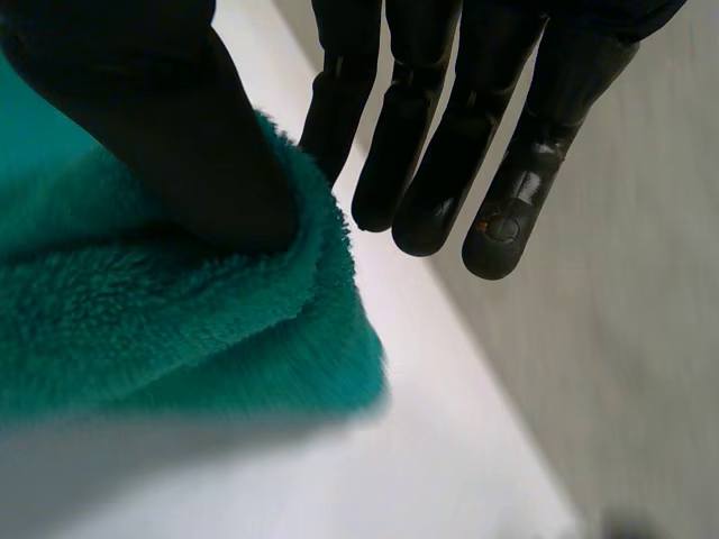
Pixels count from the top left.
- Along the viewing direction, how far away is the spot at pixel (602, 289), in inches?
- In this image, the depth of the spot at pixel (602, 289) is roughly 23.3 inches.
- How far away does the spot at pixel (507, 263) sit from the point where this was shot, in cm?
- From where the picture was taken, the spot at pixel (507, 263) is about 11.5 centimeters away.
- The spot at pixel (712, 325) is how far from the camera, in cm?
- Along the camera's viewing axis, the spot at pixel (712, 325) is 53.9 centimeters out.
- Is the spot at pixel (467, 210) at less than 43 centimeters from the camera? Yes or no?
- no
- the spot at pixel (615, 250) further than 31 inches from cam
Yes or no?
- no
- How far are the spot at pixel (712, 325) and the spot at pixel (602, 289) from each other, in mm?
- As the crow flies, the spot at pixel (712, 325) to the spot at pixel (602, 289) is 126 millimeters.
